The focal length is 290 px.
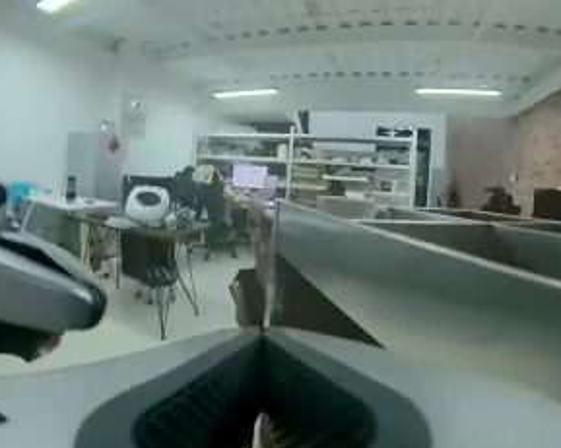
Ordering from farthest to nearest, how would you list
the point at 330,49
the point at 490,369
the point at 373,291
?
the point at 330,49 > the point at 373,291 > the point at 490,369

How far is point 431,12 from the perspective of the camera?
218.0 centimetres

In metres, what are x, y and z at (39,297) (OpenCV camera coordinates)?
(-0.121, 0.042, 0.124)

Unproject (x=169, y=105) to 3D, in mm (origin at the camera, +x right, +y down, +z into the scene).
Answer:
(-1593, -1675, 3810)

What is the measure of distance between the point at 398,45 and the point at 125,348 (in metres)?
3.863

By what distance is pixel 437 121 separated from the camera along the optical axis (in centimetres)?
383.8

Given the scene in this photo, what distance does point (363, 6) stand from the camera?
2.256 metres

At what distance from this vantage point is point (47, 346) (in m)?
0.166

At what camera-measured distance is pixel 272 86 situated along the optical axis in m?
3.921

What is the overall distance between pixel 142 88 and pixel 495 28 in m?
4.265

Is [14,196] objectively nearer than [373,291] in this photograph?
No

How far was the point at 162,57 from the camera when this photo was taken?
3.429m

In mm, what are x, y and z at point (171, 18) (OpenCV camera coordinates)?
(-1198, -2240, 2620)

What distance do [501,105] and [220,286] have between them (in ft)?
14.448

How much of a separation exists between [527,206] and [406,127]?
1.897 m

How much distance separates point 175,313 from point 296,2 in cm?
296.7

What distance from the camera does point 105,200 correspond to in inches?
117.85

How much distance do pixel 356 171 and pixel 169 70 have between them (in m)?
2.997

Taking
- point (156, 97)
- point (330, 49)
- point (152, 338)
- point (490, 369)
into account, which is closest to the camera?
point (490, 369)

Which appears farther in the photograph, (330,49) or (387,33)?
(330,49)

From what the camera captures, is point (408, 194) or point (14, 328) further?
point (408, 194)

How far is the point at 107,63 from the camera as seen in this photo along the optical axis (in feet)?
10.005

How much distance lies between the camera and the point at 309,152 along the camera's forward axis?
153.42 inches
